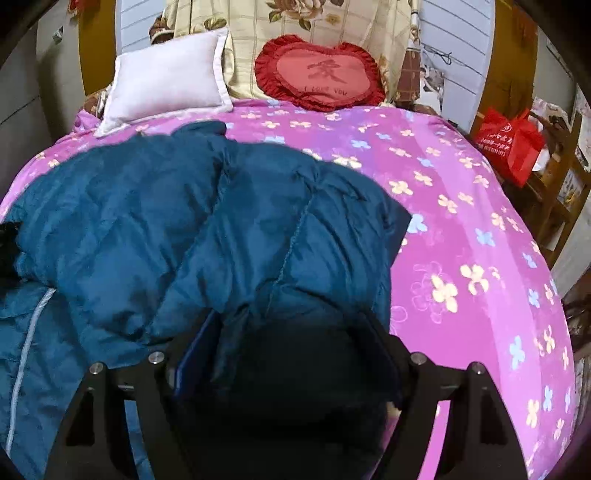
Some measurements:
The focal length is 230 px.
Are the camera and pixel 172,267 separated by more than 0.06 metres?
yes
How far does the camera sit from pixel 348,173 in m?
approximately 0.151 metres
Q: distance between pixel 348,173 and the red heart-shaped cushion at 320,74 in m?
approximately 0.687 metres
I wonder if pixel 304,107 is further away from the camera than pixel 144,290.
yes
